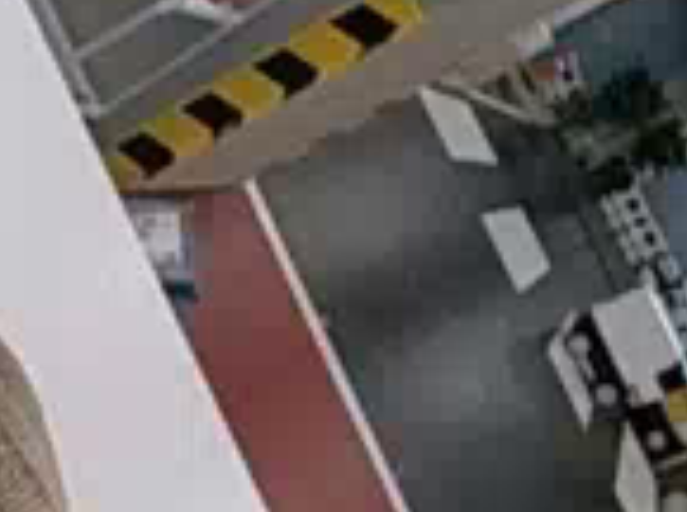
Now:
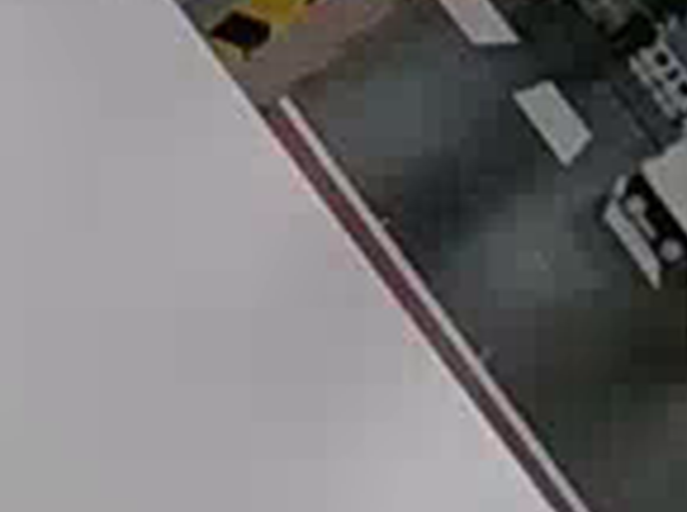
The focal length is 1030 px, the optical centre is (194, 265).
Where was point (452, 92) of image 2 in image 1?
[420, 202]
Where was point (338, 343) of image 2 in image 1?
[161, 509]
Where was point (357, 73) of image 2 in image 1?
[328, 169]
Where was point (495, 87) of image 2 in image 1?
[464, 204]
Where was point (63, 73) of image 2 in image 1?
out of view
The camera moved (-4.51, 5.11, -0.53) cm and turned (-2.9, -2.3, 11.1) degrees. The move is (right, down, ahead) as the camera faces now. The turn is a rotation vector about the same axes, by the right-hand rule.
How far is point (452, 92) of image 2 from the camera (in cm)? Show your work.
Same point in image 1: (420, 202)
Lens distortion: small
Without the rotation = (420, 202) rotated by (2.9, 2.3, -11.1) degrees = (443, 102)
Parallax in y = 102 − 92 = 10 px
Pixels from centre = 102 − 265 = -163 px
Depth = (focal length × move down − pixels from centre × move ahead) ÷ parallax = (1030 × 5.11 − (-163) × (-0.53)) ÷ 10 = (5263.3 − 86.39) ÷ 10 = 5176.91 ÷ 10 = 517.7 cm
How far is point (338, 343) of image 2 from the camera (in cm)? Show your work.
Same point in image 1: (161, 509)
Lens distortion: small
Without the rotation = (161, 509) rotated by (2.9, 2.3, -11.1) degrees = (244, 453)
Parallax in y = 453 − 343 = 110 px
Pixels from centre = 453 − 265 = 188 px
Depth = (focal length × move down − pixels from centre × move ahead) ÷ parallax = (1030 × 5.11 − 188 × (-0.53)) ÷ 110 = (5263.3 − (-99.64)) ÷ 110 = 5362.94 ÷ 110 = 48.8 cm
